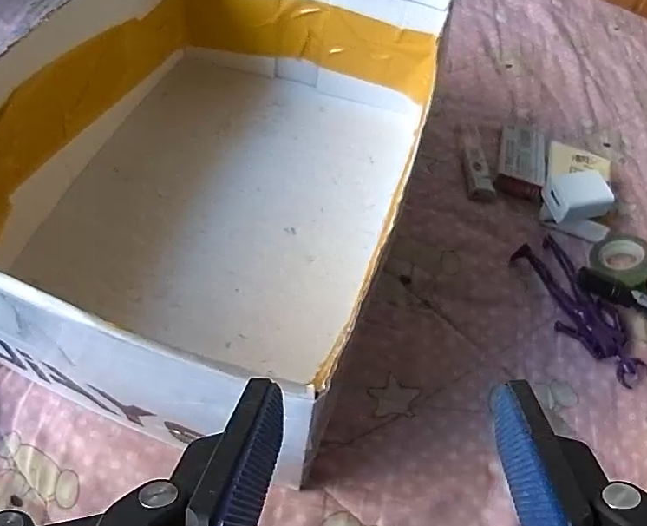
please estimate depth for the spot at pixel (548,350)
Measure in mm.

Roughly 305 millimeters.

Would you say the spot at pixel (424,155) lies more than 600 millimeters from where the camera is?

no

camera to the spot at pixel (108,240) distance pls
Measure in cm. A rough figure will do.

Maybe 32 centimeters.

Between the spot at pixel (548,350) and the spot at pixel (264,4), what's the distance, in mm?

Roughly 322 millimeters in a straight line.

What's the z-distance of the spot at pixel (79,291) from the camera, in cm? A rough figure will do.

Around 30 centimeters.

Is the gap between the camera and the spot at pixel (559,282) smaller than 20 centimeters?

no

